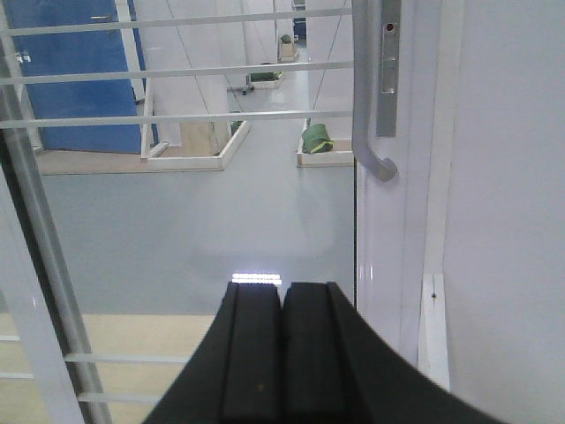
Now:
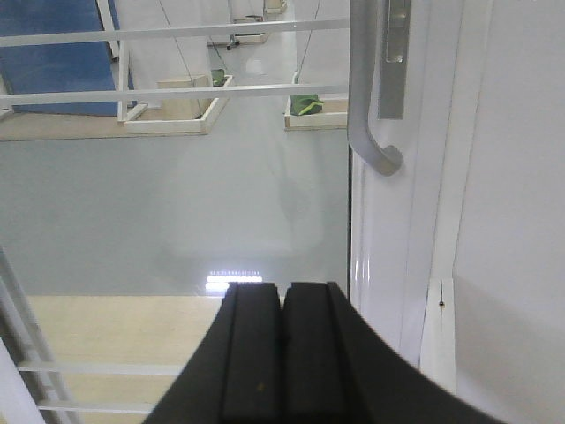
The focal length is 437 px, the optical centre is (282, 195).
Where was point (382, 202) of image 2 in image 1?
[380, 203]
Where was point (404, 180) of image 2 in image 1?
[397, 184]
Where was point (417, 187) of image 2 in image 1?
[407, 190]
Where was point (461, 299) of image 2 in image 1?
[448, 288]
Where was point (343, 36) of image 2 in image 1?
[348, 74]
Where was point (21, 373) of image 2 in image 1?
[68, 365]
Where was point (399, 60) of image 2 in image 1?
[391, 91]
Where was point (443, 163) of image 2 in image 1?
[427, 171]
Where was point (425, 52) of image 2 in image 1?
[409, 85]
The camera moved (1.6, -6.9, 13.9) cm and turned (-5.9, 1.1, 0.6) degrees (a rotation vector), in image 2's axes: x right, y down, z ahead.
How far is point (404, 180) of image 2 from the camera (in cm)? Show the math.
Same point in image 1: (397, 184)
Lens distortion: small
With the camera's turn undone = (397, 184) rotated by (5.9, -1.1, -0.6) degrees = (389, 138)
Disparity in y = 138 - 180 = -42 px
Pixels from centre = 138 - 195 = -57 px
Depth = (focal length × move down - pixels from centre × move ahead) / disparity = (437 × (-6.9) - (-57) × 13.9) / (-42) = (-3015.3 - (-792.3)) / (-42) = -2223 / (-42) = 52.9 cm
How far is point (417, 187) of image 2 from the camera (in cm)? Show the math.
Same point in image 1: (407, 190)
Lens distortion: small
With the camera's turn undone = (407, 190) rotated by (5.9, -1.1, -0.6) degrees = (398, 144)
Disparity in y = 144 - 187 = -43 px
Pixels from centre = 144 - 195 = -51 px
Depth = (focal length × move down - pixels from centre × move ahead) / disparity = (437 × (-6.9) - (-51) × 13.9) / (-43) = (-3015.3 - (-708.9)) / (-43) = -2306.4 / (-43) = 53.6 cm
